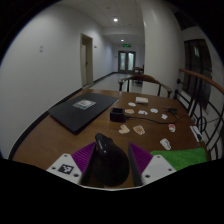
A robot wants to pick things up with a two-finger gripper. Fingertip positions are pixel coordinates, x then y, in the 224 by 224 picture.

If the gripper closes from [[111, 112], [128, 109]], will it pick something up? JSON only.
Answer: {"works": false, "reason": "finger_hits_object"}

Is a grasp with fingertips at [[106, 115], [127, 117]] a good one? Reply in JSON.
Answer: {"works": true}

